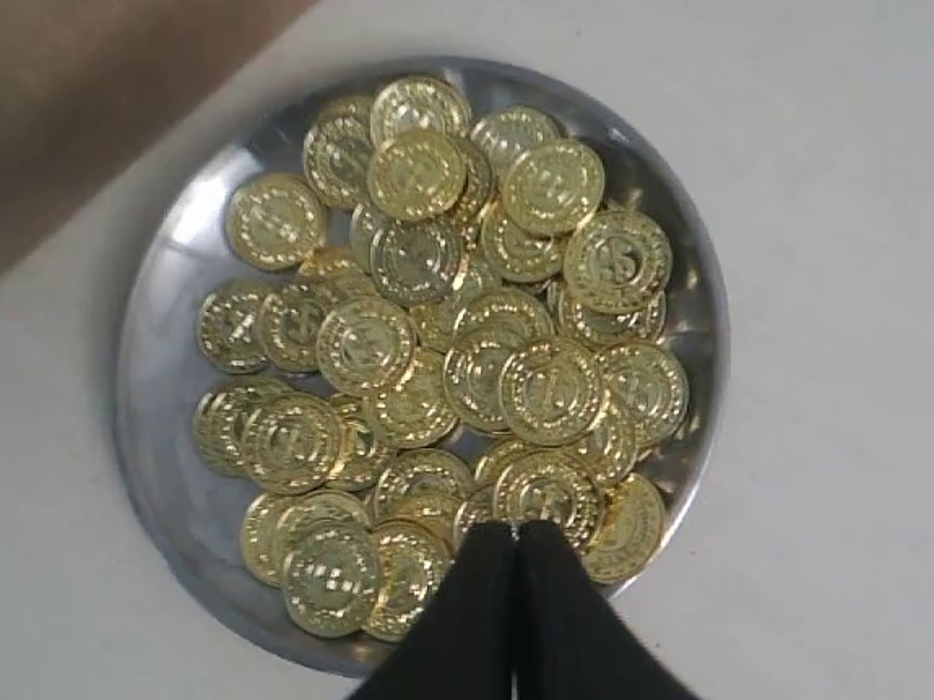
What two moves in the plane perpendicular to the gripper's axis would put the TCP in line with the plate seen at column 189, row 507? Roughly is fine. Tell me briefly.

Move the gripper 103 mm left and 67 mm down.

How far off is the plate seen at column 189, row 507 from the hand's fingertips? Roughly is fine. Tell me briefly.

180 mm away.

